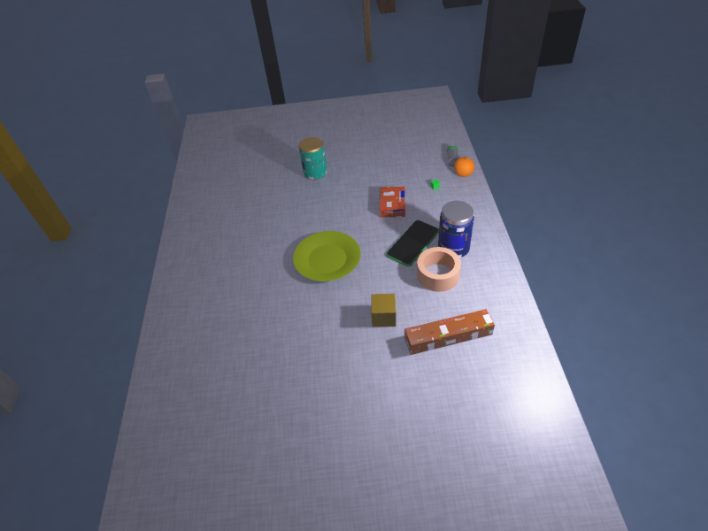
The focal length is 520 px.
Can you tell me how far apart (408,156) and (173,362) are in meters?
0.926

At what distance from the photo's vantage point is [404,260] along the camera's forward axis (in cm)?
134.9

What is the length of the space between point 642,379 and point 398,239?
117.2 cm

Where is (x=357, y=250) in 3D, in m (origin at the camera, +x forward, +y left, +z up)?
(1.373, -0.008, 0.038)

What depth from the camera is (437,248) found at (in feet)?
4.315

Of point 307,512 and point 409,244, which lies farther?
point 409,244

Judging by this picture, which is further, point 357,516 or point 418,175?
point 418,175

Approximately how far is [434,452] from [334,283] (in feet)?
1.590

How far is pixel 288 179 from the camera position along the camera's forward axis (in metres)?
1.613

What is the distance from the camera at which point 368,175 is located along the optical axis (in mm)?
1597

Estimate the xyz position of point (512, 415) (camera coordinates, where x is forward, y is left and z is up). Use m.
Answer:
(1.064, -0.323, -0.305)

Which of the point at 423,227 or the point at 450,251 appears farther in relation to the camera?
the point at 423,227

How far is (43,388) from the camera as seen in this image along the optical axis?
206.3 cm

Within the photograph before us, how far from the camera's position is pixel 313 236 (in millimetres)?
1419

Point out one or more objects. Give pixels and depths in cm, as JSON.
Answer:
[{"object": "box", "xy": [449, 331], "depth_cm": 116.0}, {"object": "can", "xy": [312, 157], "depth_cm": 153.4}]

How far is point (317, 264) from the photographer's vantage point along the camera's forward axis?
4.487 ft

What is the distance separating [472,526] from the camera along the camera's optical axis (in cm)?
93.4

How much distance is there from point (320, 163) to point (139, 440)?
88.8 cm
